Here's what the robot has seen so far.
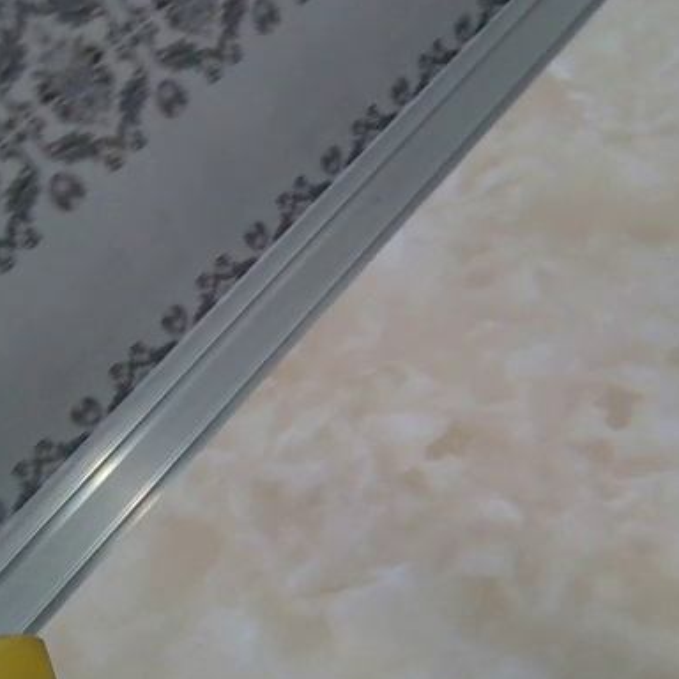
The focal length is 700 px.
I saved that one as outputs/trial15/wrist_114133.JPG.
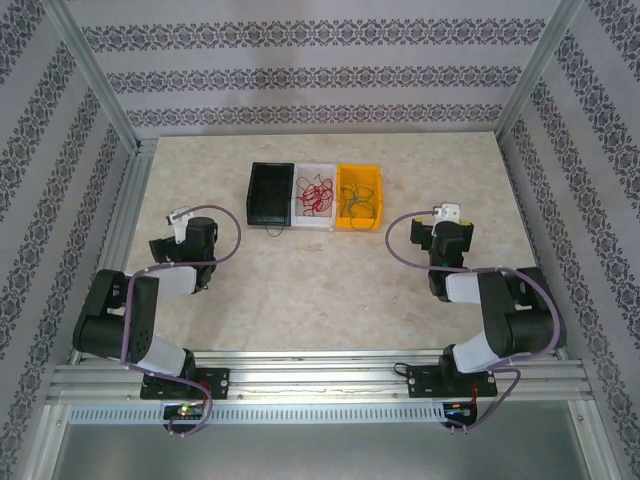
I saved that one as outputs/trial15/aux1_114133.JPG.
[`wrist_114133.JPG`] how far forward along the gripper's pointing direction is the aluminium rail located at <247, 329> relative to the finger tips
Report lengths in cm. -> 20.6 centimeters
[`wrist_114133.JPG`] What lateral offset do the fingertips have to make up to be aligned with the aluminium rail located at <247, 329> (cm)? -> left 6.3 centimeters
